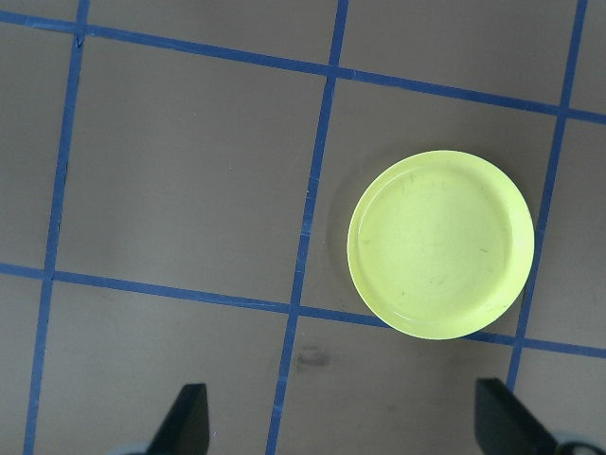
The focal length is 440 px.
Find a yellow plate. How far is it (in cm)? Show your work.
Location: (439, 244)
Opposite edges: (440, 151), (440, 339)
Span in pixels = 339 - 151 = 188 px
Actual span ~ 18.6 cm
Distance = focal length * actual span / span in pixels = 440 * 18.6 / 188 = 43.5 cm
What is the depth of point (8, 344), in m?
0.432
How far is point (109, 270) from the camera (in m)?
0.430
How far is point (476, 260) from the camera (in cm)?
44.2
